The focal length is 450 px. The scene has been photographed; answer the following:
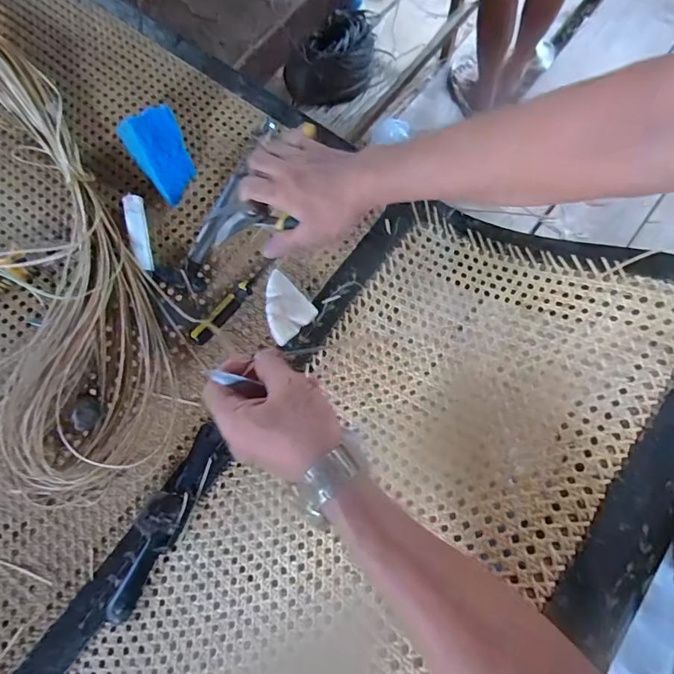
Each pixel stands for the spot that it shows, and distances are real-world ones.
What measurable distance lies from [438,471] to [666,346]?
0.219m

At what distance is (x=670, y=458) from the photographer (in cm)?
35.0

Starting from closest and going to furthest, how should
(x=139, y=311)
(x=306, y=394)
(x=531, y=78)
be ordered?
(x=306, y=394) < (x=139, y=311) < (x=531, y=78)

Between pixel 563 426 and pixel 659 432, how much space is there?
0.228 feet

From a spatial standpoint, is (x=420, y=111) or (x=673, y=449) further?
(x=420, y=111)

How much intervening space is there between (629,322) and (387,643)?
13.24 inches

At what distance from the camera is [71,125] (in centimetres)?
57.7

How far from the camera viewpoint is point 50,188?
0.555 meters

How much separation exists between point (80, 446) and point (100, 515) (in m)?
0.075

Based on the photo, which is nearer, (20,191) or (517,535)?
(517,535)

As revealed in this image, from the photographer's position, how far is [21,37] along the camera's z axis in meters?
0.604

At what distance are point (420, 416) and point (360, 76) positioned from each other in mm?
1291

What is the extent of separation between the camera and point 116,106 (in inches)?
23.09

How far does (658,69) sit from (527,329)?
0.747ft

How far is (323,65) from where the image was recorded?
132.1cm

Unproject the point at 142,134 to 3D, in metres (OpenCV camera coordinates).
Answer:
(-0.225, -0.234, 0.515)

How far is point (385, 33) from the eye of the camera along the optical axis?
1.429 m

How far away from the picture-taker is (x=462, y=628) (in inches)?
10.61

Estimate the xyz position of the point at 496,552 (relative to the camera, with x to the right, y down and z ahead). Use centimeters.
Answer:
(12.4, 16.7, 34.7)

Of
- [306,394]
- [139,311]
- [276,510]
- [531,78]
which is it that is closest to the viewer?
[306,394]

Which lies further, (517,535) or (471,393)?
(471,393)

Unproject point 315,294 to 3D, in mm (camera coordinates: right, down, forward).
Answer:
(-25, -50, 524)

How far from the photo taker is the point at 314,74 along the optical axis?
1324mm
